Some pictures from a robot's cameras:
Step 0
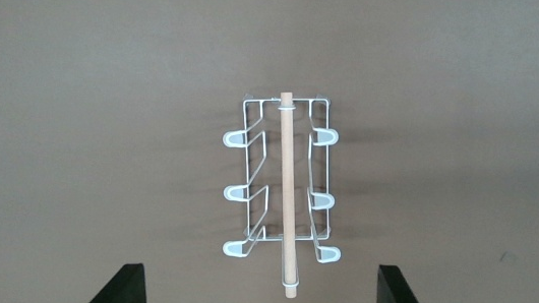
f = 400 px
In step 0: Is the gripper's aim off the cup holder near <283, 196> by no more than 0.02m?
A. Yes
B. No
B. No
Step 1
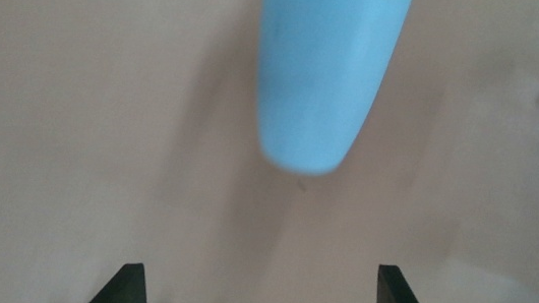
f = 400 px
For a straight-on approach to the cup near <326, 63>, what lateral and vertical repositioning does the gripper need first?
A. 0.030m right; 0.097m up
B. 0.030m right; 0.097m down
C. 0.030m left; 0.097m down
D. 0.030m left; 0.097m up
A. 0.030m right; 0.097m up
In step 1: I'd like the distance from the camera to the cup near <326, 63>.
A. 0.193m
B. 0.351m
A. 0.193m
